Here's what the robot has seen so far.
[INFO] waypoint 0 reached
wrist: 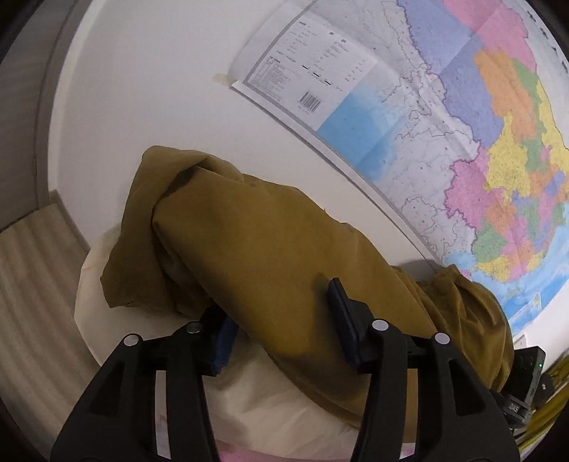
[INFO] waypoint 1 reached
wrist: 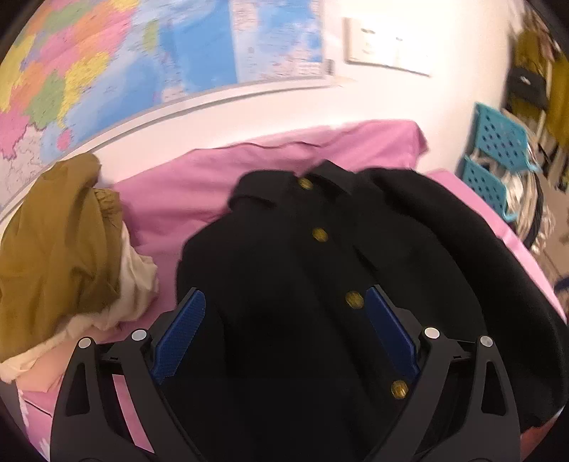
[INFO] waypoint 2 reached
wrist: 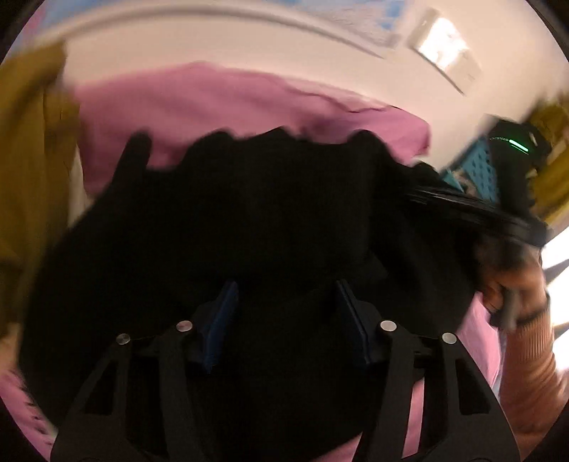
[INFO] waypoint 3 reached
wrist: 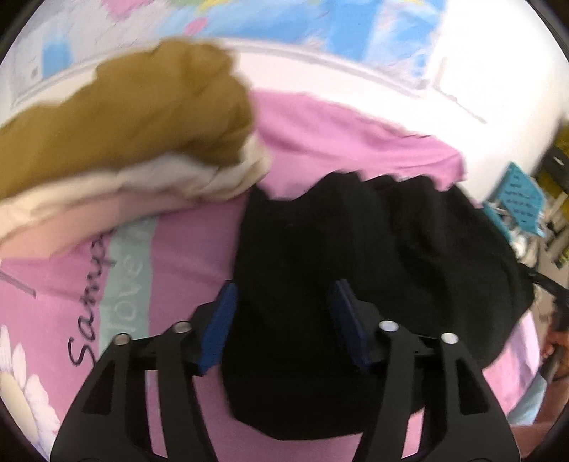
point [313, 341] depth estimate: 113 mm
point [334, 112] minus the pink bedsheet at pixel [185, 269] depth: 160 mm
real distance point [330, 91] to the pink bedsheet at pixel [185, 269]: 347 mm
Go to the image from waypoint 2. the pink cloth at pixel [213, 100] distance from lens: 206 mm
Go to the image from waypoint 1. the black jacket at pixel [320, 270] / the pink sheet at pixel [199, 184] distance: 218 mm
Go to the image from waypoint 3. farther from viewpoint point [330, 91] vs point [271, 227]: Point [330, 91]
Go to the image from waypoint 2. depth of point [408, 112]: 354 mm
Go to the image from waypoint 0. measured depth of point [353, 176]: 288 mm
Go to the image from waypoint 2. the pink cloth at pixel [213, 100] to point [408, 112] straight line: 379 mm
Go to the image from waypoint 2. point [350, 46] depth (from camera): 201 mm
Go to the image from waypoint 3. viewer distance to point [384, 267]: 142 mm
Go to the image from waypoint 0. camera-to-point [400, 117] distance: 233 mm
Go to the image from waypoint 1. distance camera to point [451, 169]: 616 mm
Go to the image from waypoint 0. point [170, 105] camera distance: 310 mm
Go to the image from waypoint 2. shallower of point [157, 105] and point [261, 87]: Point [157, 105]
